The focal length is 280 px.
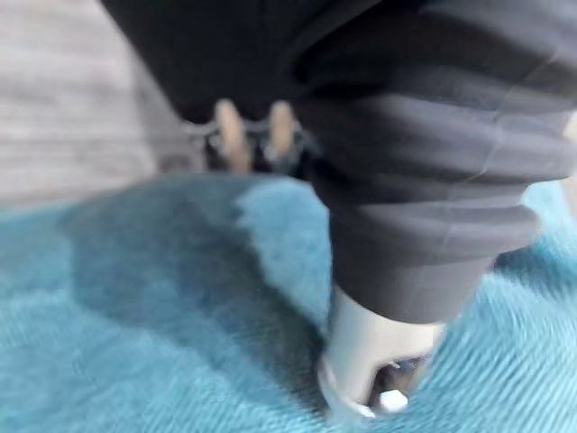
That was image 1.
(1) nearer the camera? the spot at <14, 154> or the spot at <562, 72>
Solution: Comparing the spot at <14, 154> with the spot at <562, 72>, the nearer to the camera is the spot at <562, 72>.
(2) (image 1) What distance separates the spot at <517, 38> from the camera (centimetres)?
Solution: The spot at <517, 38> has a depth from the camera of 6.7 centimetres.
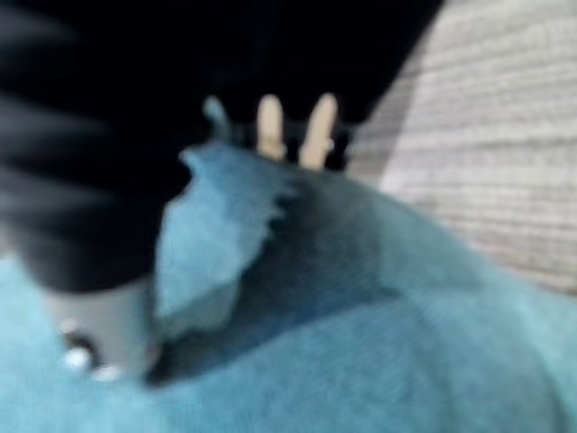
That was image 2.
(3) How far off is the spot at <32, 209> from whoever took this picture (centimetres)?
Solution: Measured from the camera, the spot at <32, 209> is 5.6 centimetres away.
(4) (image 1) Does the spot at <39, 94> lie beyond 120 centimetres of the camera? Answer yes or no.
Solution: No.
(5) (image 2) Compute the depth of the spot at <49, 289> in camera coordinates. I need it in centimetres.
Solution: Along the camera's viewing axis, the spot at <49, 289> is 6.6 centimetres out.
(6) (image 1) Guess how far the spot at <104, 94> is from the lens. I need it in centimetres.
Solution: Judging by eye, the spot at <104, 94> is 54.7 centimetres from the camera.
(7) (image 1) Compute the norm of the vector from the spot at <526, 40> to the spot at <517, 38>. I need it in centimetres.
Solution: The actual distance between the spot at <526, 40> and the spot at <517, 38> is close to 0.3 centimetres.
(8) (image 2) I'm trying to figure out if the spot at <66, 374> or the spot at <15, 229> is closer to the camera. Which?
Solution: Measured from the camera, the closer of the spot at <66, 374> and the spot at <15, 229> is the spot at <15, 229>.
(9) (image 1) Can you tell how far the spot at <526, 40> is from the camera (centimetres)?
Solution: The camera depth at the spot at <526, 40> is 6.7 centimetres.
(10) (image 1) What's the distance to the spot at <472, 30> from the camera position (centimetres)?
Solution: The camera is separated from the spot at <472, 30> by 6.8 centimetres.
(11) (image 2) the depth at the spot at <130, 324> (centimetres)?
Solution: The camera sees the spot at <130, 324> at a depth of 7.8 centimetres.
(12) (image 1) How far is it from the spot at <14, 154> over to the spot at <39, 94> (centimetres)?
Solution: The spot at <39, 94> lies at a distance from the spot at <14, 154> of about 11.1 centimetres.
